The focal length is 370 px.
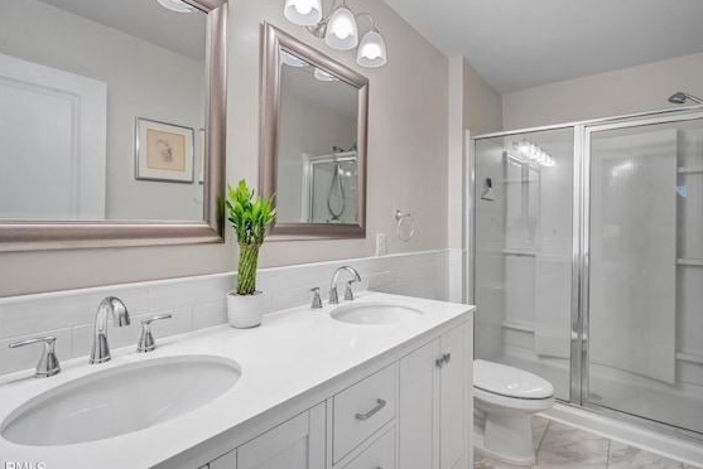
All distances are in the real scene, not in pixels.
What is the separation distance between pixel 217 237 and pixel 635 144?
8.11 ft

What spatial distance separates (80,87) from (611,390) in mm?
2995

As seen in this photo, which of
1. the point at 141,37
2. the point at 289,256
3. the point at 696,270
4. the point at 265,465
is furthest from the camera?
the point at 696,270

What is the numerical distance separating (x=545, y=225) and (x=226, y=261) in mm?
2165

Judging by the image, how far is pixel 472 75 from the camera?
2.81m

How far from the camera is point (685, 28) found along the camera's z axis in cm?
223

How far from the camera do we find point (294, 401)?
738mm

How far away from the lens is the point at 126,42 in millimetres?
1004

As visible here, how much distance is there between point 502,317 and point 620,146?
135cm

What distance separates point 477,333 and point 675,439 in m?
1.14

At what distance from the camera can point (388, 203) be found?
2.02 metres

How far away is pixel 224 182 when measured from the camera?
1.22 metres

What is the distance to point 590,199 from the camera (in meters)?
2.35

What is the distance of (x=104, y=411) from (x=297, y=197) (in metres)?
0.92

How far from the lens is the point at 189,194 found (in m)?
1.14

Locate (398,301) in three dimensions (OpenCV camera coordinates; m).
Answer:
(0.20, 0.29, 1.62)

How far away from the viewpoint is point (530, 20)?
217cm

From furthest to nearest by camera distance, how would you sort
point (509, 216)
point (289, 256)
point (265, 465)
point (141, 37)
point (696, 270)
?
point (509, 216), point (696, 270), point (289, 256), point (141, 37), point (265, 465)

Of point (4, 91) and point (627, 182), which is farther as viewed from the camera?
point (627, 182)

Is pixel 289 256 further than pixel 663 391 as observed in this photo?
No

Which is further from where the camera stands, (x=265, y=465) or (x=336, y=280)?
(x=336, y=280)

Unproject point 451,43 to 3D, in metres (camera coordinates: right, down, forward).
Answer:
(0.66, -1.27, 2.43)

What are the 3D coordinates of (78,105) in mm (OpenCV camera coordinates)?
(-674, -321, 909)
